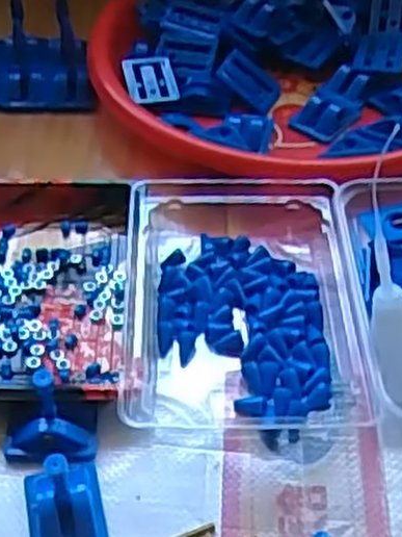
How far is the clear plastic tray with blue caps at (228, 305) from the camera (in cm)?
45.3
